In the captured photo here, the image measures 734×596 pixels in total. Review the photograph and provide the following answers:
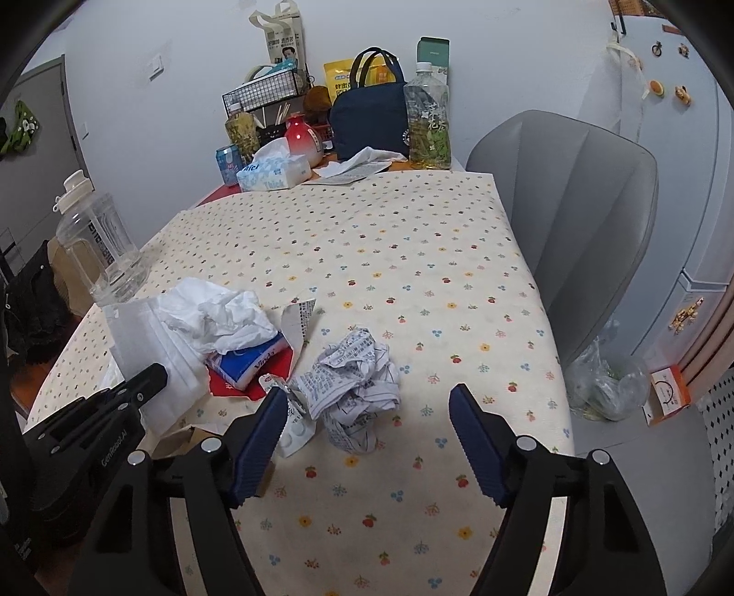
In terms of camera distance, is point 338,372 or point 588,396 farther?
point 588,396

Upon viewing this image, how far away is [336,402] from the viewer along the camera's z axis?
0.12m

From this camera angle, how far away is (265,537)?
0.12 meters

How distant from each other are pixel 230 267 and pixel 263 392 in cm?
20.1

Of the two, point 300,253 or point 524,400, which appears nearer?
point 524,400

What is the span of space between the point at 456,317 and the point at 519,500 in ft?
0.60

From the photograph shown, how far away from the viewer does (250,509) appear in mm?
132

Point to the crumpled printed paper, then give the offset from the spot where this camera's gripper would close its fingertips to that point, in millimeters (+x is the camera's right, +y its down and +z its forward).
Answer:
(353, 381), offset (-7, -5, 1)

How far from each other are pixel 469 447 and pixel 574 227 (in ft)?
1.85

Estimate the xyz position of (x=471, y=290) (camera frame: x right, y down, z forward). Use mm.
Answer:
(95, -22, 244)

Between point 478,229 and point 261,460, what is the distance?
33.2cm

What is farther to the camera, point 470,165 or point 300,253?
point 470,165

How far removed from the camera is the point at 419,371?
0.19 metres

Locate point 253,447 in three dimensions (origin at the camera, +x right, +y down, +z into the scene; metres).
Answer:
(-0.035, 0.042, 0.077)

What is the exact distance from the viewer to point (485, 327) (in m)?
0.21

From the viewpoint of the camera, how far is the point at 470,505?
0.404ft

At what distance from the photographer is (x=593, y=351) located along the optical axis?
27.54 inches

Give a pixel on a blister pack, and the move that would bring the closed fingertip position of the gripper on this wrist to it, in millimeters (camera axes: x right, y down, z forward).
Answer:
[296,431], offset (-47, 40, 40)

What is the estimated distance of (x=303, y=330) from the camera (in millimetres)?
213
